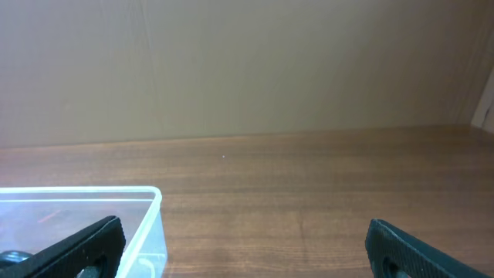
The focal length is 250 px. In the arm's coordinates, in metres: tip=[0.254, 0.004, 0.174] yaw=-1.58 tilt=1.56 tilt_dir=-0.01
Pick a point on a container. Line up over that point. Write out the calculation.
Container: pixel (50, 211)
Spot straight below the gripper: below the image
Error right in the image ≈ -0.252 m
Error up in the image ≈ 0.169 m
Image right, in the arm's axes = (cos(yaw), sin(yaw)) = (cos(-1.58), sin(-1.58)) = (-0.009, -1.000)
Image up, in the arm's axes = (-sin(yaw), cos(yaw)) = (1.000, -0.009)
Move = error right × image right + error up × image up = -0.252 × (-0.009, -1.000) + 0.169 × (1.000, -0.009) = (0.171, 0.250) m
New position = tip + move = (0.254, 0.004) + (0.171, 0.250) = (0.425, 0.254) m
Length of the move = √(0.171² + 0.250²) = 0.303 m
Lined up already (within 0.02 m)? 0.303 ≥ 0.02, so no
